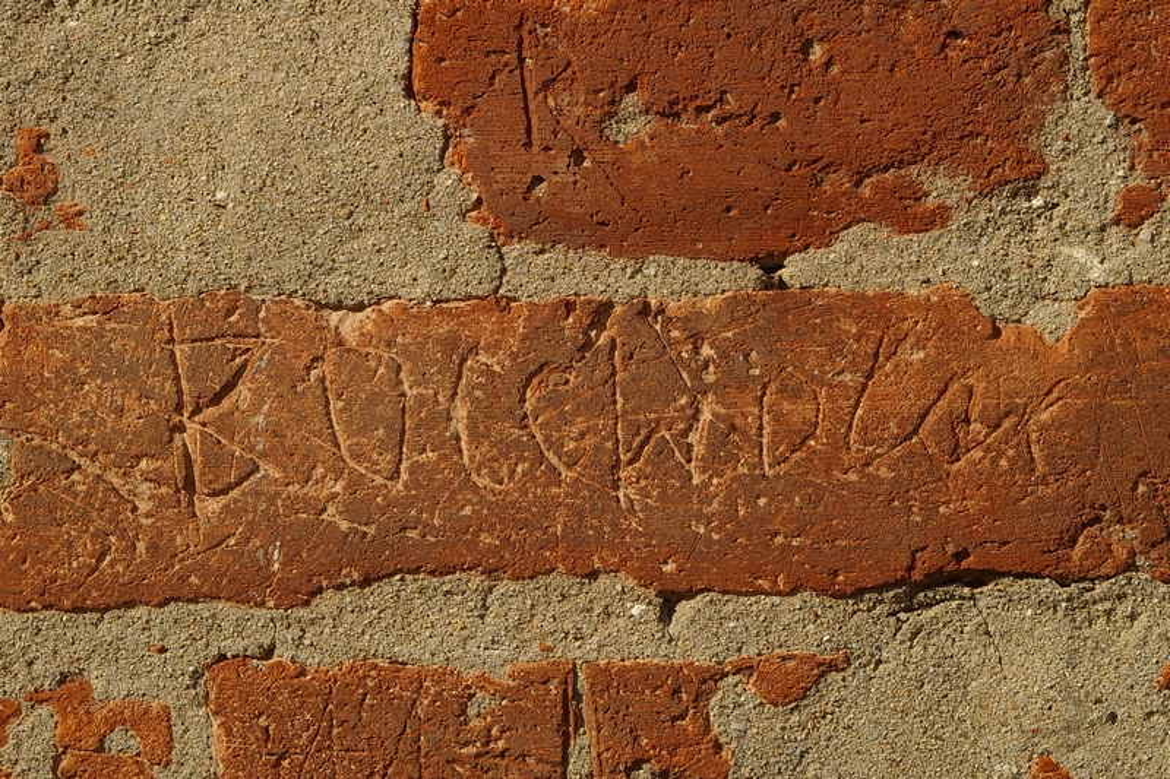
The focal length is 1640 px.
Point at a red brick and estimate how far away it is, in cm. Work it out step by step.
Position in the image: (680, 711)
Edges: (590, 734), (844, 664)
Size in pixels = √((844 - 590)² + (734 - 664)²) = 263 px
Actual size ≈ 5.8 cm
Depth = focal length · actual size / size in pixels = 1640 · 5.8 / 263 = 36.2 cm
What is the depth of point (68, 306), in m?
0.366
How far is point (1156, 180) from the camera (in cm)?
35.7
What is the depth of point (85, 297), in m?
0.365
